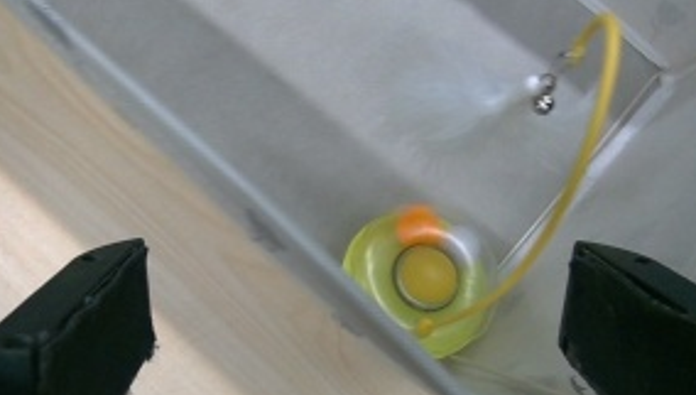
- Depth reading at the yellow round toy at (420,280)? (Unit: inches)
= 11.4
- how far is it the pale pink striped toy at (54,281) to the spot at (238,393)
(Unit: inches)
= can't see any pale pink striped toy
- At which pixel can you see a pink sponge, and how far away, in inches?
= can't see any pink sponge
